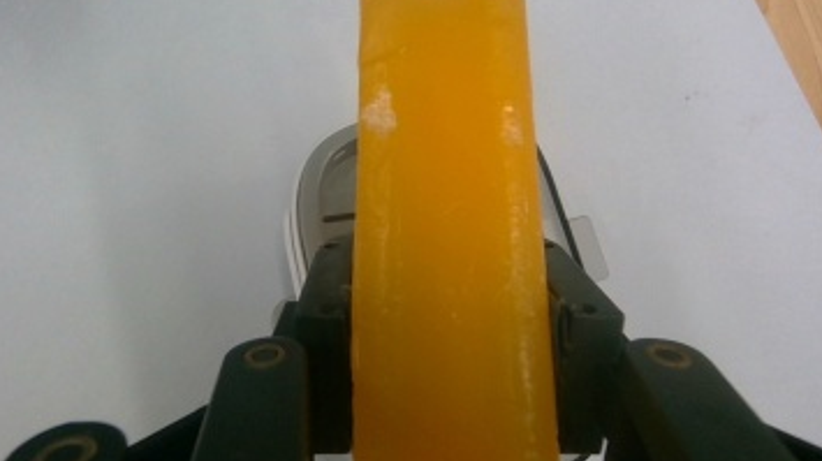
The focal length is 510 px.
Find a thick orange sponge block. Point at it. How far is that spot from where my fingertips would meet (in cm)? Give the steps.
Where the fingertips would meet: at (432, 274), depth ~ 11.2 cm
Thick orange sponge block: at (448, 255), depth ~ 7.7 cm
Ahead = object depth - fingertip depth = 7.7 - 11.2 = -3.5 cm
Right of the fingertips ~ 0.0 cm
Down from the fingertips ~ -0.5 cm
Distance = sqrt(ahead**2 + right**2 + down**2) = sqrt((-3.5)**2 + 0.0**2 + (-0.5)**2) = 3.5 cm
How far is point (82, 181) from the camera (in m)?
0.21
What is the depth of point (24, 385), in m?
0.19
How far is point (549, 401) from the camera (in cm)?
7.4
